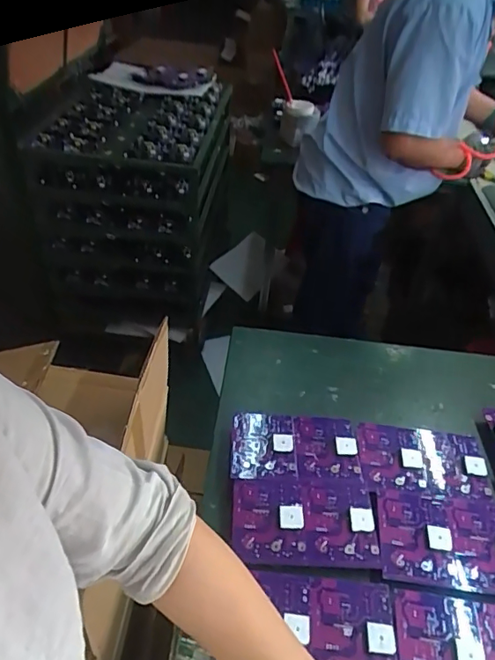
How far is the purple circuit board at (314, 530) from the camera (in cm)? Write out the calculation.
Edges: (231, 521), (375, 526)
Real span ≈ 20.3 cm
Span in pixels = √((375 − 231)² + (526 − 521)²) = 144 px
Focal length ≈ 500 px
Distance = focal length × real span / span in pixels = 500 × 20.3 / 144 = 70.5 cm
